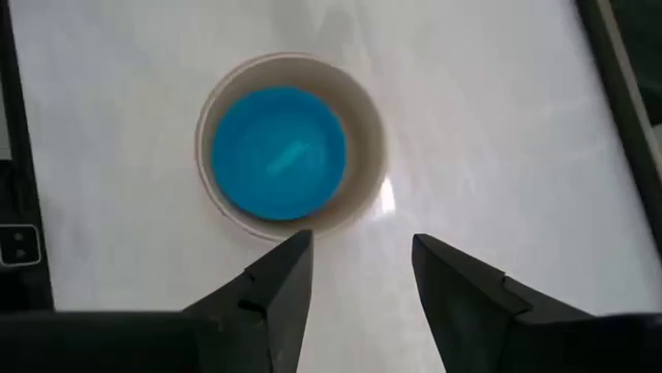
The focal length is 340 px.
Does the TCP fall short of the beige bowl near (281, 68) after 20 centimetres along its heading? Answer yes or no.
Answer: yes
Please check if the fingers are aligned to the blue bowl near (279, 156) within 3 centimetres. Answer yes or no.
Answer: no
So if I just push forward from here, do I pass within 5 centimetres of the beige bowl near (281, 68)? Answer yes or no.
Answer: no
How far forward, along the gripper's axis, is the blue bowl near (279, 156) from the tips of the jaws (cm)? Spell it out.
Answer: twenty centimetres
